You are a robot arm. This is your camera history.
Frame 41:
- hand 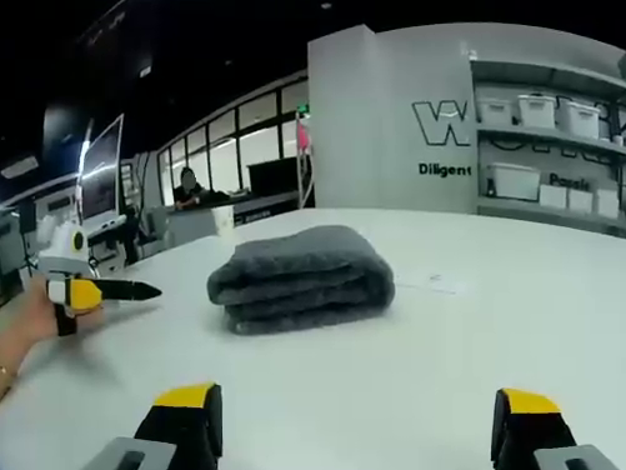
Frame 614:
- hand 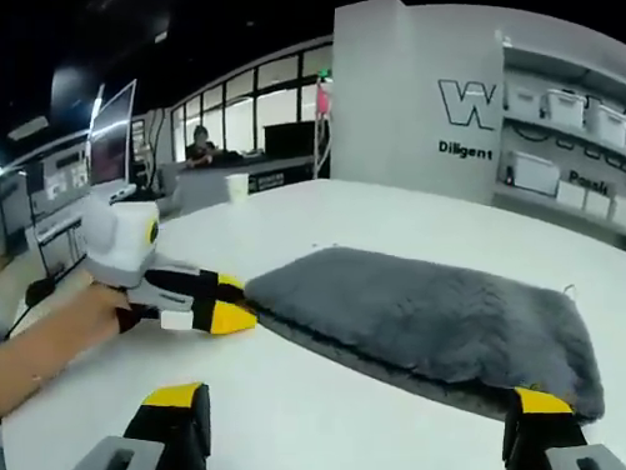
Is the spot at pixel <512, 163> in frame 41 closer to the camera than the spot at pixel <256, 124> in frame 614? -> yep
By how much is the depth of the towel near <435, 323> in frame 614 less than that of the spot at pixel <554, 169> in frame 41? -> 1.39 m
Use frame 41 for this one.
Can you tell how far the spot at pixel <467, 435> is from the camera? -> approx. 0.10 m
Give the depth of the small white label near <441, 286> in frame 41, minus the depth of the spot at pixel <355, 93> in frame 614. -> -2.17 m
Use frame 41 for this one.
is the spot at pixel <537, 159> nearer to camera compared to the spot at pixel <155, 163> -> yep
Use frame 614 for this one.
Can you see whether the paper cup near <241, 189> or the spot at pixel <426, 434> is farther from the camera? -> the paper cup near <241, 189>
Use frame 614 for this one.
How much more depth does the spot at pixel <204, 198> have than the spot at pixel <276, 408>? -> approx. 2.34 m
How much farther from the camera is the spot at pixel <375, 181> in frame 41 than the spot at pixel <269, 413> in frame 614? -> 2.49 m
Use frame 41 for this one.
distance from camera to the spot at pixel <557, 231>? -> approx. 0.53 m
